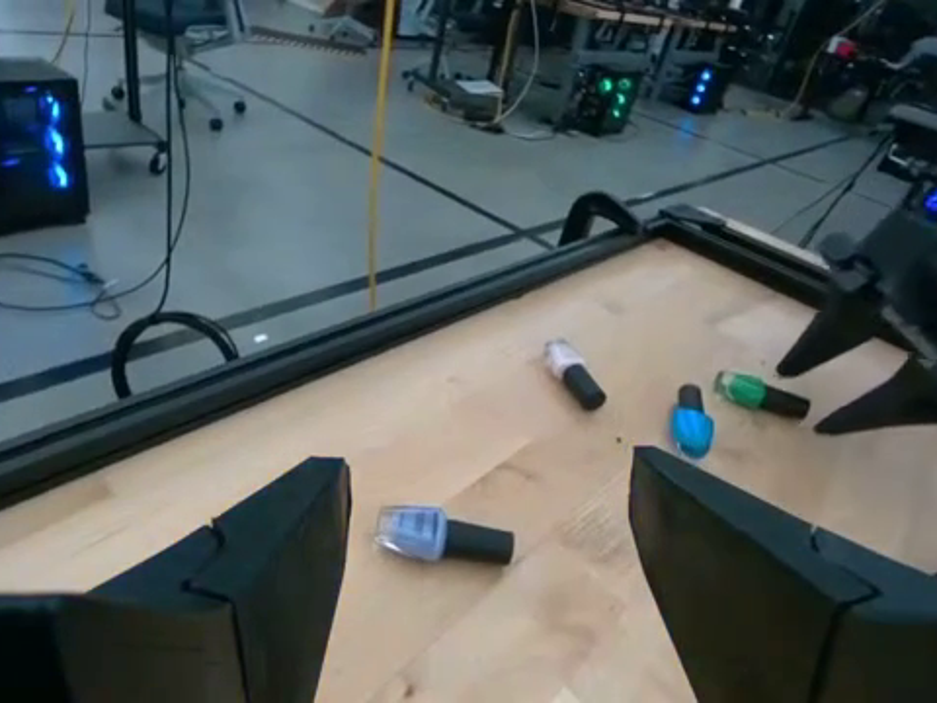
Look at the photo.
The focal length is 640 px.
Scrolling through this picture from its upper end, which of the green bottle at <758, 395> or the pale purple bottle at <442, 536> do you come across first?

the green bottle

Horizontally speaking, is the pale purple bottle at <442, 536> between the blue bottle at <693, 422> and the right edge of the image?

no

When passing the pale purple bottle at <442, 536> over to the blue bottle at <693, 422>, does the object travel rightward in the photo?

yes

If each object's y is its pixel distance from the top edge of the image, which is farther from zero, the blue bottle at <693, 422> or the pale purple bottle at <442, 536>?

the pale purple bottle

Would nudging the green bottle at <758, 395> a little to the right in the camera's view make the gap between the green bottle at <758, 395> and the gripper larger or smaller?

larger

